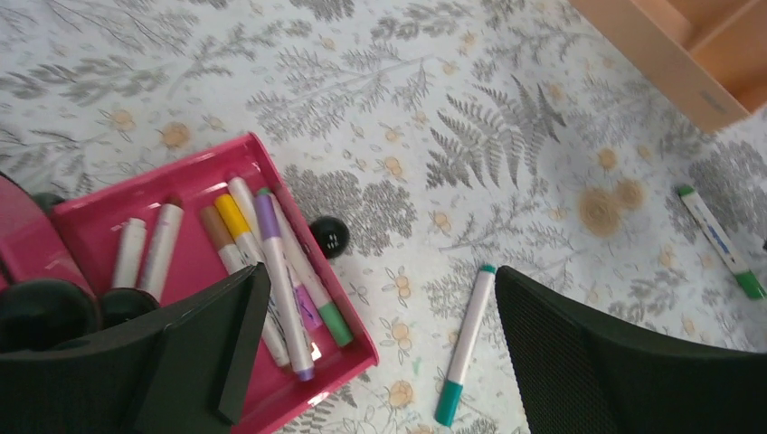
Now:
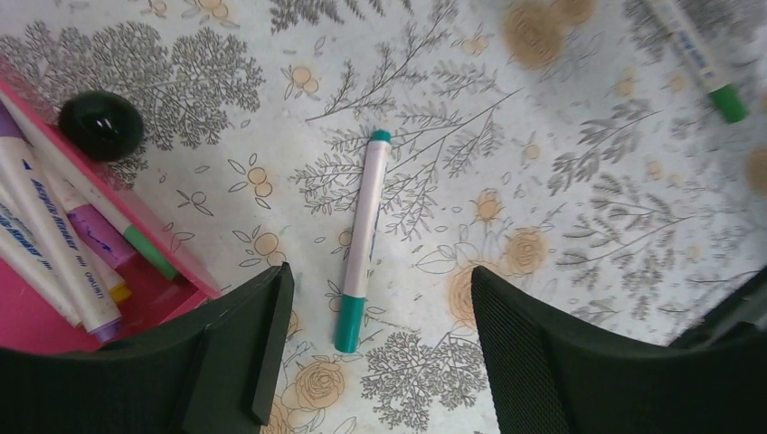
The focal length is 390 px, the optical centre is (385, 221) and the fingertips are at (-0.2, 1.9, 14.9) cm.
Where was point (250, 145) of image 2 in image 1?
[401, 260]
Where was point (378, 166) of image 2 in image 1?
[486, 290]
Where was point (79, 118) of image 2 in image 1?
[321, 232]
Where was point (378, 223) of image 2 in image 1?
[479, 331]
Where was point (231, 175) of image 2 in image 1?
[385, 279]
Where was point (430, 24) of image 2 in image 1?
[528, 196]
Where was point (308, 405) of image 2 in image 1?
out of view
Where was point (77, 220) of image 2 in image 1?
[298, 293]
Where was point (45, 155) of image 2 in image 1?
[289, 250]
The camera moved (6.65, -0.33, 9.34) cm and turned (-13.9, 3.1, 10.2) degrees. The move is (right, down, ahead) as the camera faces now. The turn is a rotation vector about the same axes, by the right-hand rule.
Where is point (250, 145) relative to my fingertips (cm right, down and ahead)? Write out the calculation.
In image 1: (401, 260)
Lens distortion: small
Without the rotation = (401, 260) rotated by (13.9, -3.1, -10.2) degrees = (378, 164)
Parallax in x = 378 − 250 = 128 px
Pixels from centre = 378 − 385 = -7 px
Depth = (focal length × move right − pixels from centre × move ahead) / parallax = (390 × 6.65 − (-7) × 9.34) / 128 = (2593.5 − (-65.38)) / 128 = 2658.88 / 128 = 20.8 cm
Right of the camera = (x − centre x) × depth / focal length = (250 − 385) × 20.8 / 390 = -7.2 cm
Down from the camera = (y − centre y) × depth / focal length = (145 − 221) × 20.8 / 390 = -4.1 cm
Offset = (right, down, depth) − fingertips = (-7.2, -4.1, 20.8) − (-0.2, 1.9, 14.9) = (-7.0, -6.0, 5.9) cm
If I closed now, would that point be between the fingertips? no
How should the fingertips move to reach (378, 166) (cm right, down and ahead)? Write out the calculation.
In image 1: (486, 290)
Lens distortion: small
Without the rotation = (486, 290) rotated by (13.9, -3.1, -10.2) degrees = (465, 178)
Parallax in x = 465 − 378 = 87 px
Pixels from centre = 465 − 385 = 80 px
Depth = (focal length × move right − pixels from centre × move ahead) / parallax = (390 × 6.65 − 80 × 9.34) / 87 = (2593.5 − 747.2) / 87 = 1846.3 / 87 = 21.2 cm
Right of the camera = (x − centre x) × depth / focal length = (378 − 385) × 21.2 / 390 = -0.4 cm
Down from the camera = (y − centre y) × depth / focal length = (166 − 221) × 21.2 / 390 = -3.0 cm
Offset = (right, down, depth) − fingertips = (-0.4, -3.0, 21.2) − (-0.2, 1.9, 14.9) = (-0.2, -4.9, 6.3) cm
If I closed now, would that point be between the fingertips? no
